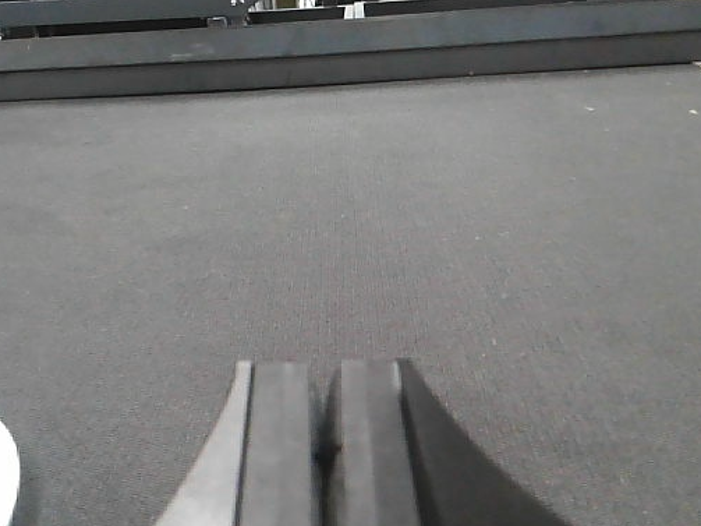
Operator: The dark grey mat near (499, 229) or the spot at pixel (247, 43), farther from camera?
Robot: the spot at pixel (247, 43)
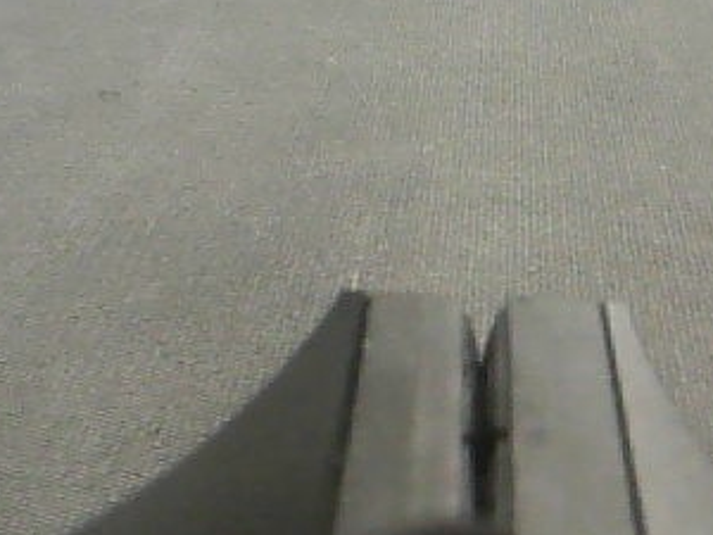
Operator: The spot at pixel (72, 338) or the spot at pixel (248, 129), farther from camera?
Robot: the spot at pixel (248, 129)
